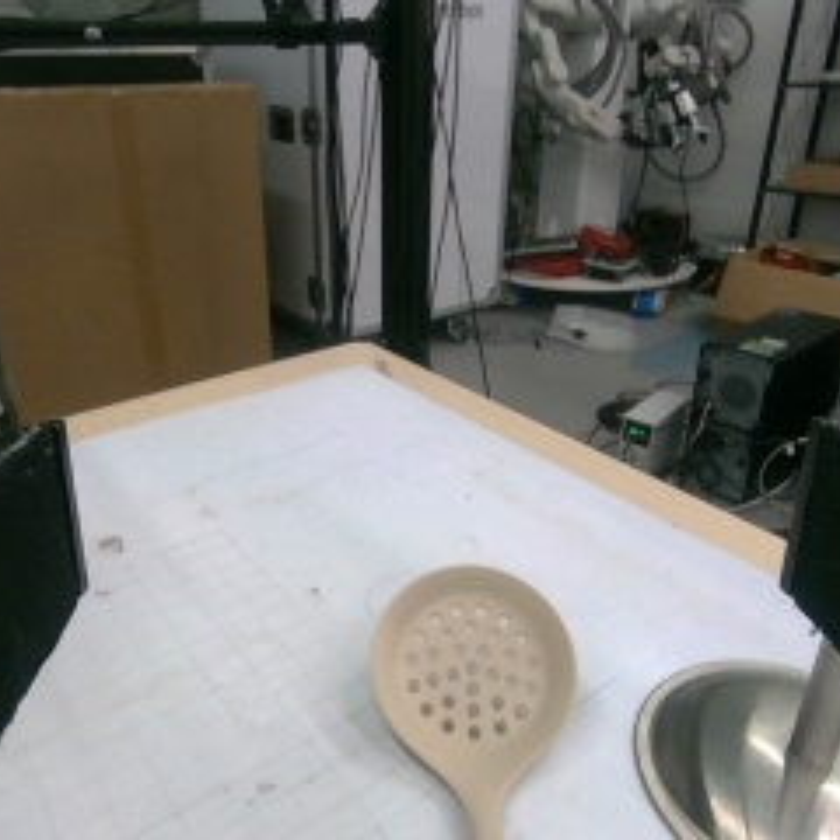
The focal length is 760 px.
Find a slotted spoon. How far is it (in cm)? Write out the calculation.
Pixel: (470, 656)
Endpoints: (407, 586), (539, 754)
Apparent size = √((539 - 407)² + (754 - 586)²) = 214 px
Real size ≈ 10.1 cm
Distance = focal length · real size / apparent size = 760 · 10.1 / 214 = 35.9 cm
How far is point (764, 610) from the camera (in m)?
0.452
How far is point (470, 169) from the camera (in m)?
2.562
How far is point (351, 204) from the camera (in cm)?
198.7
